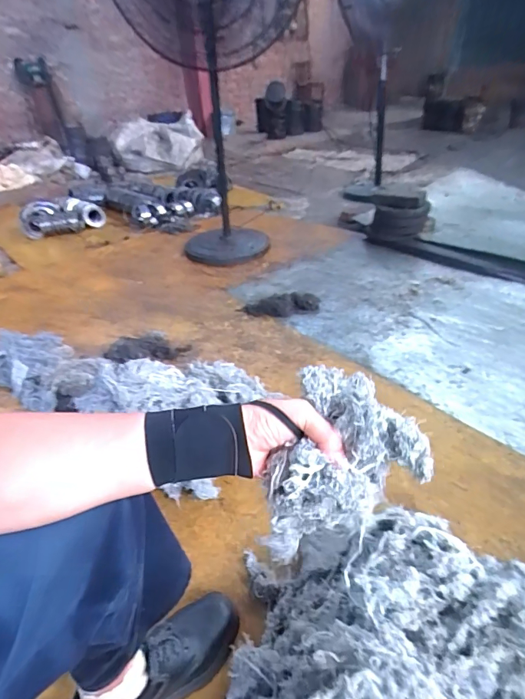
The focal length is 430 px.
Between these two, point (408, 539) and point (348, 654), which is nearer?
point (348, 654)

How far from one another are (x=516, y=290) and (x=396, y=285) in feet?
1.33

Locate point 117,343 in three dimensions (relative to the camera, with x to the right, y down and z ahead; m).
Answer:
(-0.469, -0.019, 1.380)

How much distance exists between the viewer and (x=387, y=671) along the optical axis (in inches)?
17.43

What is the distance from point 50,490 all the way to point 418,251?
1.77 meters

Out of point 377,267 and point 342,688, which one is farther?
point 377,267

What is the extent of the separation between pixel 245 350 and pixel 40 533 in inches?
42.10

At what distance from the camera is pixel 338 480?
1.052 feet

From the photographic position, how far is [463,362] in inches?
47.51

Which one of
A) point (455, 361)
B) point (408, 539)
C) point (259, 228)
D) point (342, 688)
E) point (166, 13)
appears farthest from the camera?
point (259, 228)

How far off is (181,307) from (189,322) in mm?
134

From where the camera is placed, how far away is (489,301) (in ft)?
4.86

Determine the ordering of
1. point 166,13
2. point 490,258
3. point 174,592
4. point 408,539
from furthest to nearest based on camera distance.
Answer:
point 166,13 → point 490,258 → point 408,539 → point 174,592

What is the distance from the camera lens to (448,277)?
1.62m

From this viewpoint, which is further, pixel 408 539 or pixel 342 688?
pixel 408 539

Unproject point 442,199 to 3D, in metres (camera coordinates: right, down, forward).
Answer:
(0.989, -0.824, 2.351)

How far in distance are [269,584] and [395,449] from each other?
1.685 ft

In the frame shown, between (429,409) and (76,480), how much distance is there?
2.975 ft

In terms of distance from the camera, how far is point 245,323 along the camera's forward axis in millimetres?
1516

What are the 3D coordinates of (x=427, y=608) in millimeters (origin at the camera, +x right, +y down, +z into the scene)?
(211, 333, 549)

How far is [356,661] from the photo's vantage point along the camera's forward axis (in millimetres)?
481

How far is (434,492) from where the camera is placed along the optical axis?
88.1 centimetres

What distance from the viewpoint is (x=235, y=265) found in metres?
1.89
